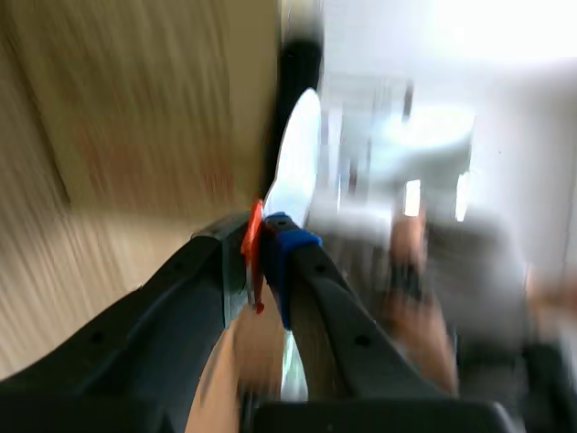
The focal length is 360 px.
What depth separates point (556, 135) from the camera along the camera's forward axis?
2.235 m

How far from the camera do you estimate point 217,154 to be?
14.1cm

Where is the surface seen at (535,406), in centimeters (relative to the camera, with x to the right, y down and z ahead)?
(49.7, 38.3, 70.4)

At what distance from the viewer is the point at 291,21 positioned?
0.410ft

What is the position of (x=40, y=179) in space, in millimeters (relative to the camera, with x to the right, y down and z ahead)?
(-109, -16, 156)

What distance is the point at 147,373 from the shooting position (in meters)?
0.064

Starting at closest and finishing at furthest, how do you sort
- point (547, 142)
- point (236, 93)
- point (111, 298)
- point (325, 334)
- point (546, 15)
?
point (325, 334) < point (236, 93) < point (111, 298) < point (546, 15) < point (547, 142)

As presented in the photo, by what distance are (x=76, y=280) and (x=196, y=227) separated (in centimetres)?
7.9

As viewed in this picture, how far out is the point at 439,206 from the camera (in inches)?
93.52

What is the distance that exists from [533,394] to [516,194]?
1901 millimetres

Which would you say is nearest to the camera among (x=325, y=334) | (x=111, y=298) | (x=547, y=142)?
(x=325, y=334)

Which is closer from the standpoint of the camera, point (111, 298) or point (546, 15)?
point (111, 298)

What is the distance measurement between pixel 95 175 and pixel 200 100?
0.215 ft

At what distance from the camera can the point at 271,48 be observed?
117mm

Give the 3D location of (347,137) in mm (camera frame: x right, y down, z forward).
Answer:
(406, -539, 2443)

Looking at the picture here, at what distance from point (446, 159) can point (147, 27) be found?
8.247 ft

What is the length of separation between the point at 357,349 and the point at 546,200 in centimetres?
274.2

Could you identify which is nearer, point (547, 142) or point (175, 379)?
point (175, 379)

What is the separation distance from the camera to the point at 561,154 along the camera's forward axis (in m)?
2.232

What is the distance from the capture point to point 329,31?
6.077 ft

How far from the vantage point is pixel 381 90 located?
2.382 m

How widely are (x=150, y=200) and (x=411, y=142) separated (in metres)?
2.446

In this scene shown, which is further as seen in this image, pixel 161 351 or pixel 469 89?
pixel 469 89
